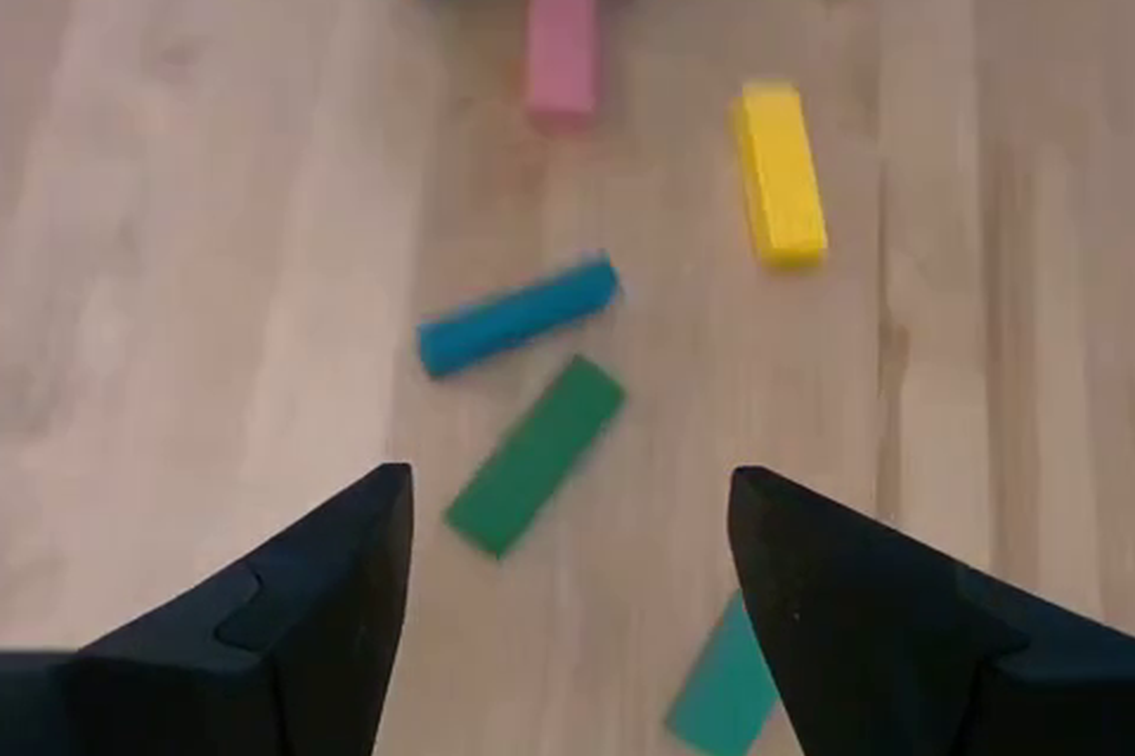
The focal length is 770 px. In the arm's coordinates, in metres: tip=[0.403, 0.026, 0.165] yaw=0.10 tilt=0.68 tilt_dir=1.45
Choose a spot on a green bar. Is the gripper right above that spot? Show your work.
Green bar: at (724, 700)
Going straight down, the gripper lands at: (454, 577)
Offset right in the image ≈ 0.088 m
Offset up in the image ≈ -0.040 m
Image right, in the arm's axes = (cos(yaw), sin(yaw)) = (cos(0.10), sin(0.10)) = (0.995, 0.100)
Image up, in the arm's axes = (-sin(yaw), cos(yaw)) = (-0.100, 0.995)
Move = offset right * image right + offset up * image up = 0.088 * (0.995, 0.100) + (-0.040) * (-0.100, 0.995) = (0.092, -0.031) m
Goal = tip + move = (0.403, 0.026) + (0.092, -0.031) = (0.495, -0.005) m
Distance to move = sqrt(0.092^2 + (-0.031)^2) = 0.097 m
Lined up (within 0.02 m)? 0.097 >= 0.02, so no
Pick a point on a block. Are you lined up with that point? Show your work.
Block: at (500, 502)
Going straight down, the gripper lands at: (454, 577)
Offset right in the image ≈ 0.012 m
Offset up in the image ≈ 0.024 m
Image right, in the arm's axes = (cos(yaw), sin(yaw)) = (cos(0.10), sin(0.10)) = (0.995, 0.100)
Image up, in the arm's axes = (-sin(yaw), cos(yaw)) = (-0.100, 0.995)
Move = offset right * image right + offset up * image up = 0.012 * (0.995, 0.100) + 0.024 * (-0.100, 0.995) = (0.010, 0.025) m
Goal = tip + move = (0.403, 0.026) + (0.010, 0.025) = (0.413, 0.051) m
Distance to move = sqrt(0.010^2 + 0.025^2) = 0.027 m
Lined up (within 0.02 m)? 0.027 >= 0.02, so no
